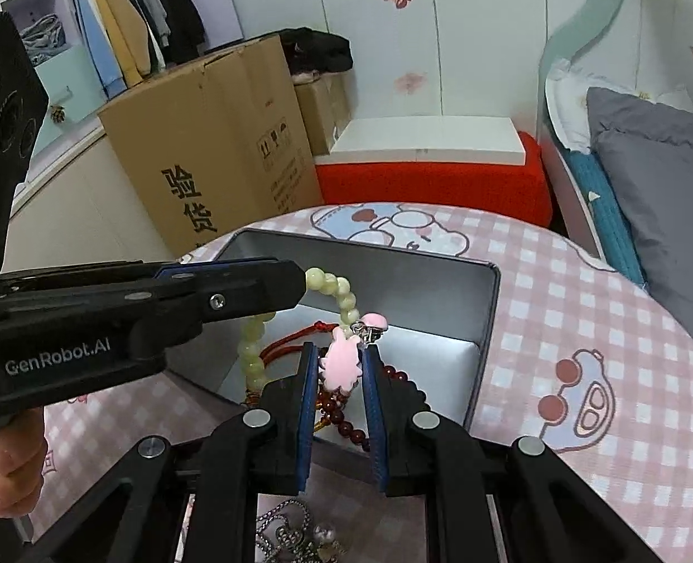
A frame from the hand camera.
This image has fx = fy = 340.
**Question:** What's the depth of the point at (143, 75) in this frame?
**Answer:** 0.795 m

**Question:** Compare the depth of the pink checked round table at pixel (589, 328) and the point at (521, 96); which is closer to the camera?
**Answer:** the pink checked round table at pixel (589, 328)

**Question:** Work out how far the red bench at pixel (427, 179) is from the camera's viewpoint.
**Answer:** 0.994 m

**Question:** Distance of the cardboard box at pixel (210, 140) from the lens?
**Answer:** 0.666 m

